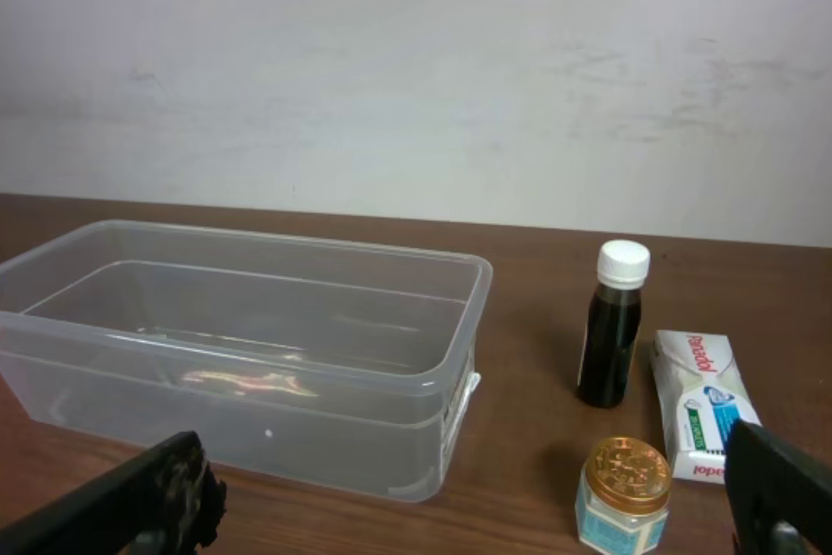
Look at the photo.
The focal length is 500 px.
Q: Starting at the middle of the photo, does the path to the box at x=704, y=401 head towards or away from the left border? Format: JSON
A: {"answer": "away from"}
Q: If the box at x=704, y=401 were pushed sideways toward the image's nearest edge, would it go left or right? Format: JSON
A: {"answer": "right"}
